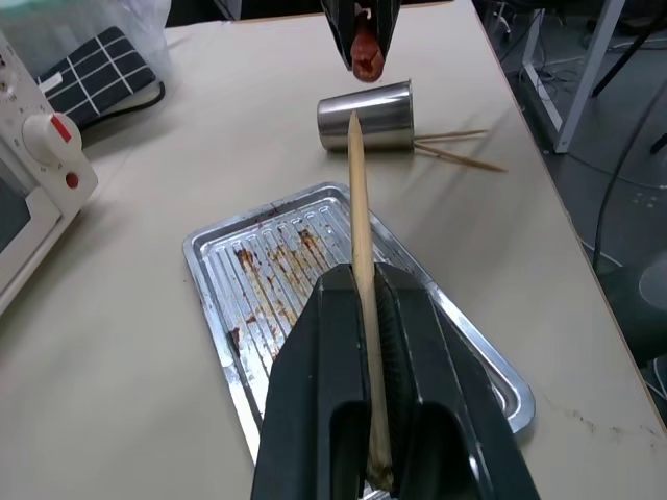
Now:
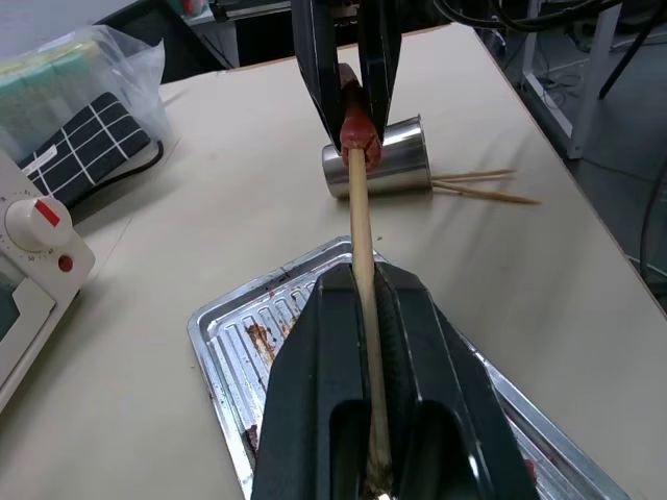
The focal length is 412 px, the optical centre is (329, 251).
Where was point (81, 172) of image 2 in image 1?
[86, 101]
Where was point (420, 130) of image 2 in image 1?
[409, 93]
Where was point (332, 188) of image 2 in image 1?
[324, 139]
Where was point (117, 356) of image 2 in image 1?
[115, 267]
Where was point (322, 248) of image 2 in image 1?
[309, 190]
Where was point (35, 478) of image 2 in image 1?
[42, 358]
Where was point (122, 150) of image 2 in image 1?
[127, 84]
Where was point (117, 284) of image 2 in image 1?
[116, 208]
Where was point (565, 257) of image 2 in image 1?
[520, 218]
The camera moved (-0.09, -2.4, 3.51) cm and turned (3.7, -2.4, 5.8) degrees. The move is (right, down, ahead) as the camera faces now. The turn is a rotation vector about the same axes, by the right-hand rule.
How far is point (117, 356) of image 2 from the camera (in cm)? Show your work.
In image 1: (115, 267)
Lens distortion: small
Without the rotation = (115, 267) rotated by (-3.7, 2.4, -5.8) degrees = (139, 314)
Disparity in y = 314 − 356 = -42 px
Pixels from centre = 314 − 251 = 63 px
Depth = (focal length × move down − pixels from centre × move ahead) / disparity = (412 × (-2.4) − 63 × 3.51) / (-42) = (-988.8 − 221.13) / (-42) = -1209.93 / (-42) = 28.8 cm
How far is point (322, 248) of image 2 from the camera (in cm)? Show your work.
In image 1: (309, 190)
Lens distortion: small
Without the rotation = (309, 190) rotated by (-3.7, 2.4, -5.8) degrees = (322, 218)
Disparity in y = 218 − 248 = -30 px
Pixels from centre = 218 − 251 = -33 px
Depth = (focal length × move down − pixels from centre × move ahead) / disparity = (412 × (-2.4) − (-33) × 3.51) / (-30) = (-988.8 − (-115.83)) / (-30) = -872.97 / (-30) = 29.1 cm
